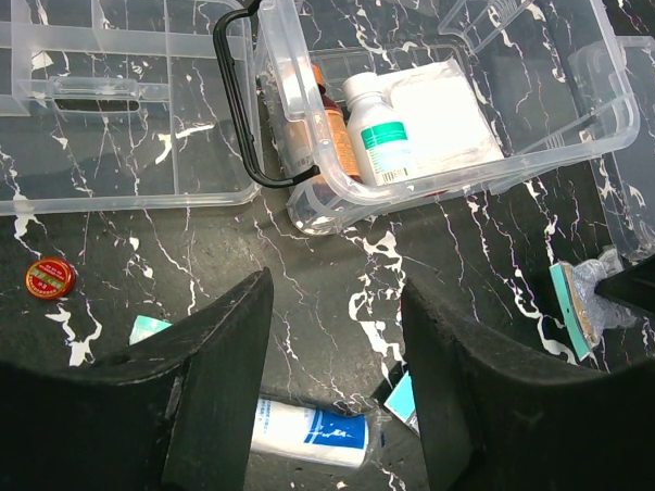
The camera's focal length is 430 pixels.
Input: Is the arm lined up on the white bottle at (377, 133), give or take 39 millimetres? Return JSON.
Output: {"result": false}
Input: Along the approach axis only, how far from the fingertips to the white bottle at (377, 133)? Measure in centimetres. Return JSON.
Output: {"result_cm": 16.6}
